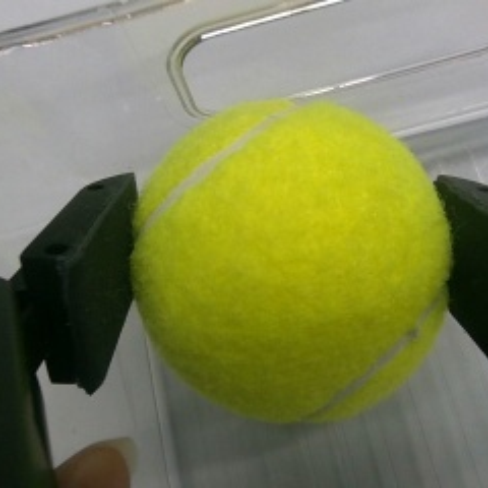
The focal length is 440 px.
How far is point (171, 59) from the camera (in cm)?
16.3
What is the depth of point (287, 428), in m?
0.125
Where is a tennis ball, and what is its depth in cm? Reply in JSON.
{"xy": [289, 259], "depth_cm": 7.9}
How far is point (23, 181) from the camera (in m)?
0.157
